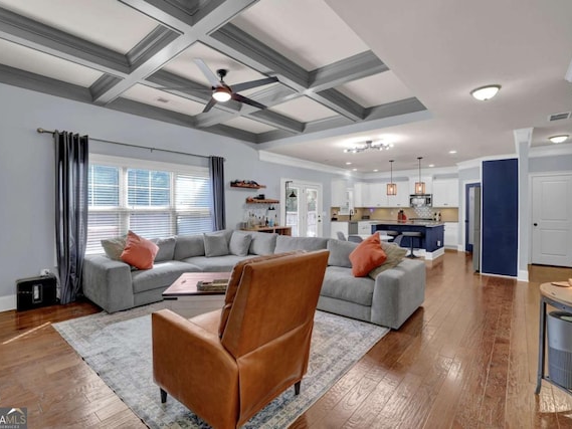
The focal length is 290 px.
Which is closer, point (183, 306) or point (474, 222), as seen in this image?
point (183, 306)

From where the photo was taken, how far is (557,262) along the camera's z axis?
6474 mm

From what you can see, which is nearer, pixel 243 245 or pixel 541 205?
pixel 243 245

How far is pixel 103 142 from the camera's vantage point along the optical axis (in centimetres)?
435

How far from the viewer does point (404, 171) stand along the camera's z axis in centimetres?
988

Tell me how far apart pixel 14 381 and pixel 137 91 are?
365 centimetres

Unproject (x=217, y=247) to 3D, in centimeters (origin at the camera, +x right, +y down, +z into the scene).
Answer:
(-119, 58, 509)

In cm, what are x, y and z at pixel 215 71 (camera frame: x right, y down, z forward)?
(-84, -171, 350)

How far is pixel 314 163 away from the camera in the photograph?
8301mm

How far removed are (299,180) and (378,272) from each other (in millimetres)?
4952

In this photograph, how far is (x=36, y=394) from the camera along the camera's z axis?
2001 mm

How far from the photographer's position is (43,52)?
2.90 metres

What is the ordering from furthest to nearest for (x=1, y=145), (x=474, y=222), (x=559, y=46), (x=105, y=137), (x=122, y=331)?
(x=474, y=222) → (x=105, y=137) → (x=1, y=145) → (x=122, y=331) → (x=559, y=46)

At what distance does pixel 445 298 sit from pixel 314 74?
141 inches

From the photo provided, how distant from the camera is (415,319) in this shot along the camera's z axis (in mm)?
3415

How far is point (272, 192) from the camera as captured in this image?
7.20 m

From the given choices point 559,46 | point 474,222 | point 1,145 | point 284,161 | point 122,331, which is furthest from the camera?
point 284,161

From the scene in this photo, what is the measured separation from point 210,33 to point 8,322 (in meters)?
3.75

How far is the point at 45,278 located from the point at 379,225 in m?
7.05

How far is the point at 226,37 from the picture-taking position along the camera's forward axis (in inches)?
106

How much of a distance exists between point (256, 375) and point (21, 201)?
3973 mm

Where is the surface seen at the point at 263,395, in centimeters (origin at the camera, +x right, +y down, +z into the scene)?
(-13, 103, 166)

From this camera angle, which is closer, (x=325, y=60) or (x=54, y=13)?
(x=54, y=13)
